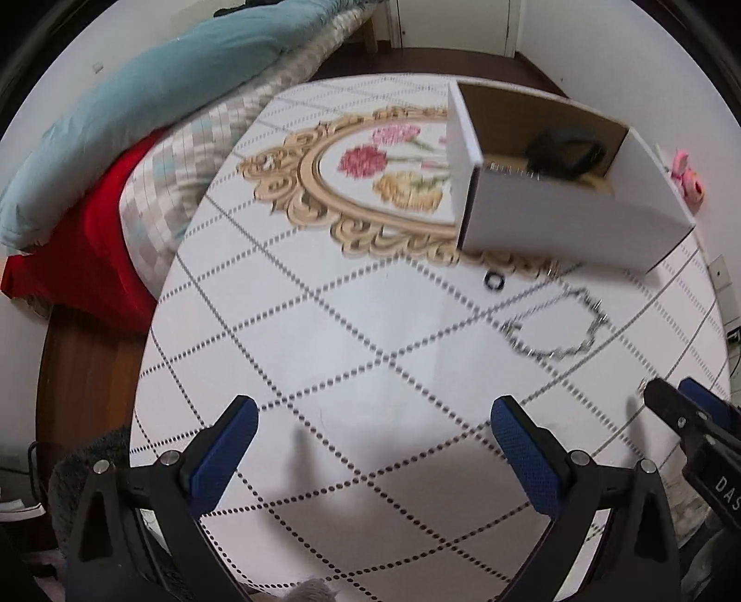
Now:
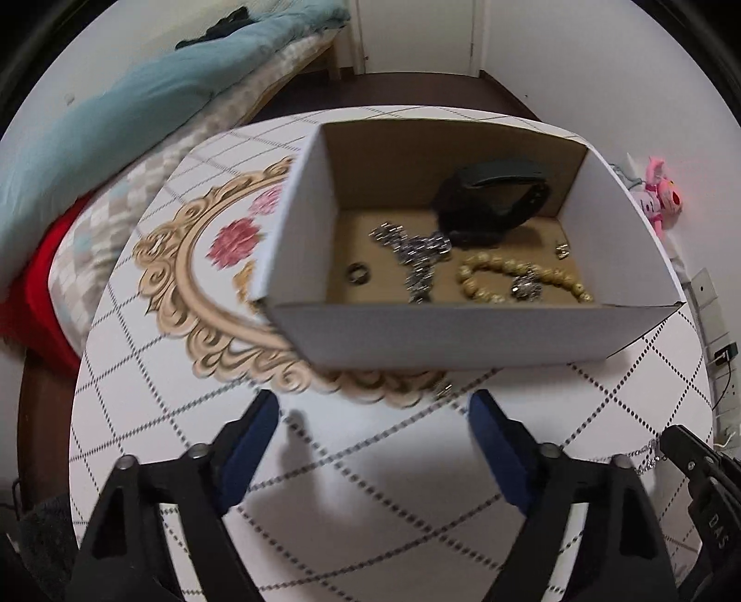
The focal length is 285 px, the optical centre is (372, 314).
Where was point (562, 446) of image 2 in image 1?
[627, 323]
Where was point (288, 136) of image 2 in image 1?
[384, 90]
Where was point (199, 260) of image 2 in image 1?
[328, 172]
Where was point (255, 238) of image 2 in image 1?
[385, 160]
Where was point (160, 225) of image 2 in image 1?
[266, 149]
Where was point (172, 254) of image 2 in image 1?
[292, 169]
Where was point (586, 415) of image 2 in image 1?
[639, 307]
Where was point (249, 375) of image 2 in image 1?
[404, 253]
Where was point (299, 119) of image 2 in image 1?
[387, 78]
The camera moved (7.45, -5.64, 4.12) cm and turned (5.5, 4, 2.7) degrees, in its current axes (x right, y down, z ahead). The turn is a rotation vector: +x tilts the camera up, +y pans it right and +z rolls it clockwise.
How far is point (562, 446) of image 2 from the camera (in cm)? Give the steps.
Same point in image 1: (627, 323)
Lens distortion: too large to triangulate
Depth ≈ 11.3 cm
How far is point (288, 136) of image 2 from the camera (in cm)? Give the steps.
Same point in image 1: (384, 90)
Lens distortion: too large to triangulate
Depth ≈ 26.3 cm
